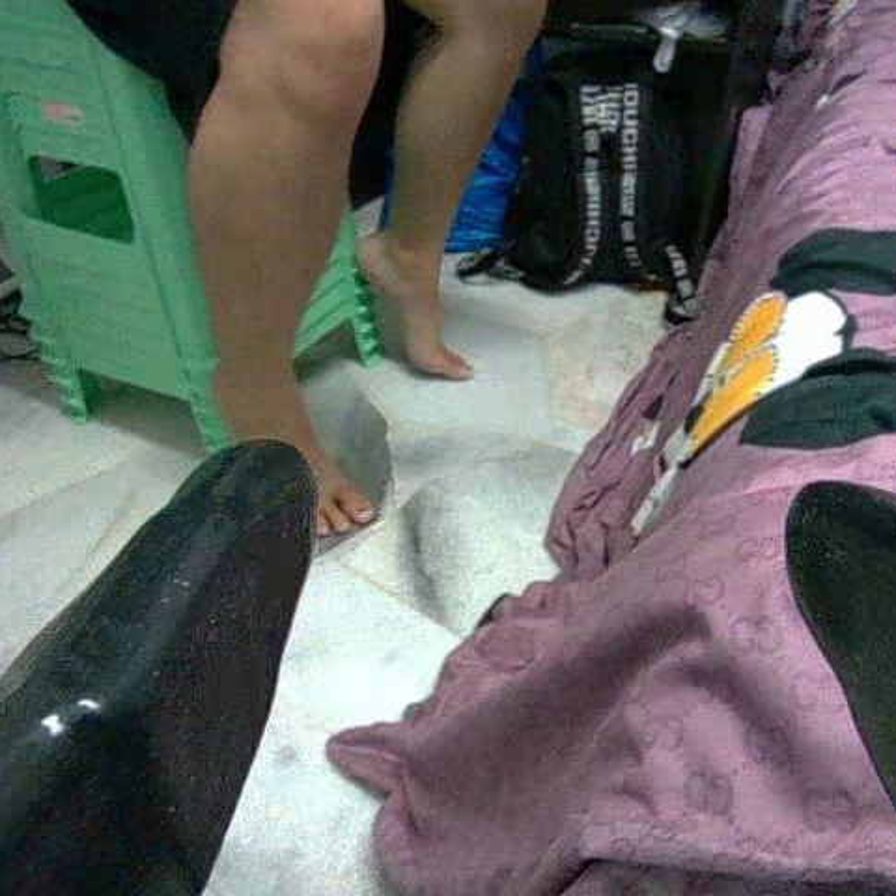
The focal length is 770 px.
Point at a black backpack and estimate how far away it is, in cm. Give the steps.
Pixel: (605, 206)
Endpoints: (579, 285), (630, 51)
Span in pixels = √((630 - 579)² + (285 - 51)²) = 239 px
True span ≈ 35.2 cm
Depth = focal length × true span / span in pixels = 770 × 35.2 / 239 = 113.4 cm
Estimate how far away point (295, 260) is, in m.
0.659
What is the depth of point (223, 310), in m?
0.693
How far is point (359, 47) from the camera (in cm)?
54.2
